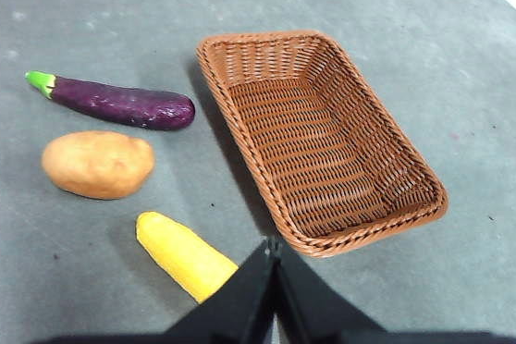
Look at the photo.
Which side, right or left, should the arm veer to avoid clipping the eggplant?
Right.

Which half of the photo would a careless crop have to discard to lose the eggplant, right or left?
Left.

